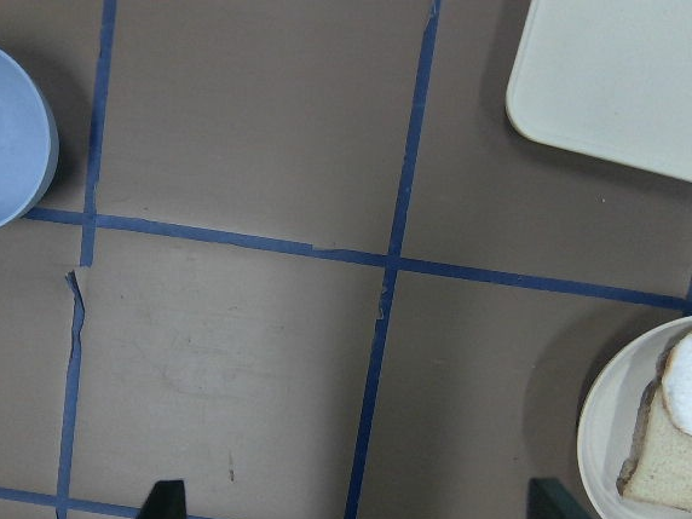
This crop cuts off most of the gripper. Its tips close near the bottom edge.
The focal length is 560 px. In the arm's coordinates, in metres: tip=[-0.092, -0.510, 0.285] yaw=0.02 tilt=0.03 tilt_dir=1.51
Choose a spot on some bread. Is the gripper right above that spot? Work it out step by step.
Bread: pixel (656, 474)
Going straight down, the gripper lands at: (325, 336)
Gap right in the image ≈ 0.258 m
Gap up in the image ≈ -0.115 m
Image right, in the arm's axes = (cos(yaw), sin(yaw)) = (cos(0.02), sin(0.02)) = (1.000, 0.020)
Image up, in the arm's axes = (-sin(yaw), cos(yaw)) = (-0.020, 1.000)
Move = gap right × image right + gap up × image up = 0.258 × (1.000, 0.020) + (-0.115) × (-0.020, 1.000) = (0.260, -0.110) m
New position = tip + move = (-0.092, -0.510) + (0.260, -0.110) = (0.168, -0.620) m
Distance to move = √(0.260² + (-0.110)²) = 0.282 m
Lined up (within 0.02 m)? 0.282 ≥ 0.02, so no
